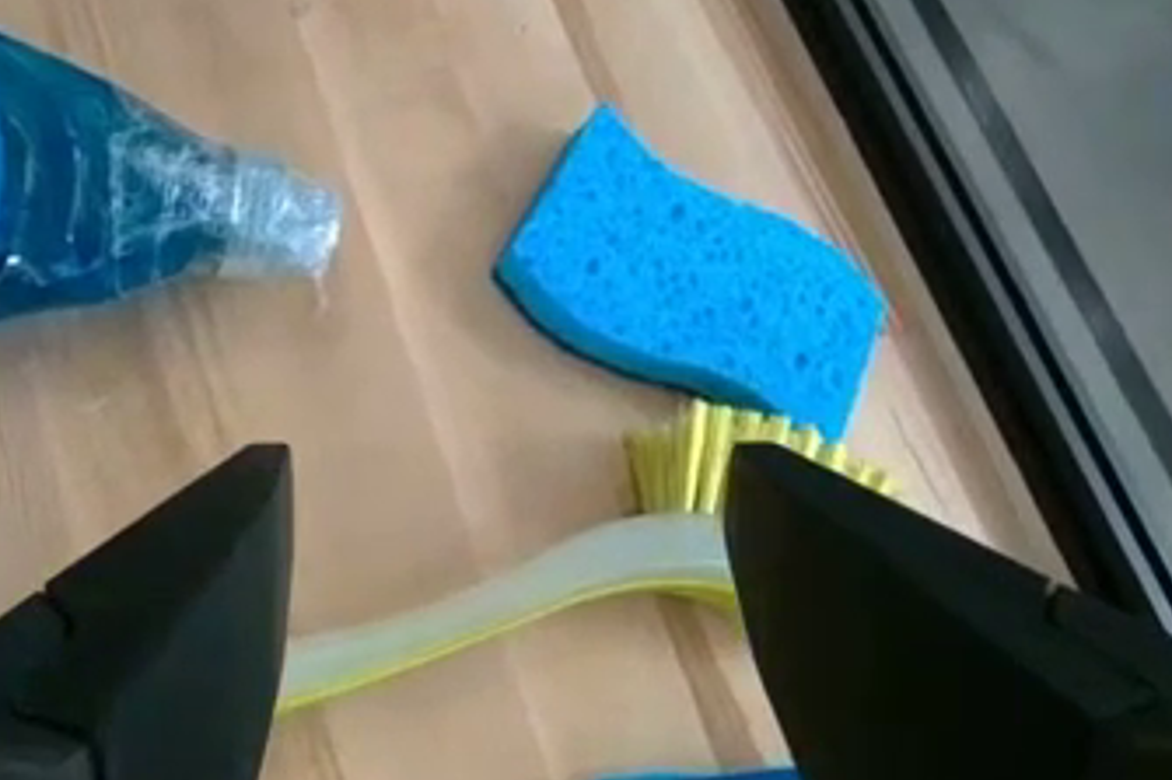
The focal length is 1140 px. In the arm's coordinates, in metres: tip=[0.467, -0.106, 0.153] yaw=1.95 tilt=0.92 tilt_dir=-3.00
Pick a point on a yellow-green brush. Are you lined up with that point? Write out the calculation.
Yellow-green brush: at (470, 613)
Going straight down, the gripper lands at: (253, 739)
Gap right in the image ≈ 0.044 m
Gap up in the image ≈ 0.026 m
Image right, in the arm's axes = (cos(yaw), sin(yaw)) = (cos(1.95), sin(1.95)) = (-0.370, 0.929)
Image up, in the arm's axes = (-sin(yaw), cos(yaw)) = (-0.929, -0.370)
Move = gap right * image right + gap up * image up = 0.044 * (-0.370, 0.929) + 0.026 * (-0.929, -0.370) = (-0.040, 0.031) m
Target = tip + move = (0.467, -0.106) + (-0.040, 0.031) = (0.427, -0.075) m
Distance to move = sqrt((-0.040)^2 + 0.031^2) = 0.051 m
Lined up (within 0.02 m)? 0.051 >= 0.02, so no
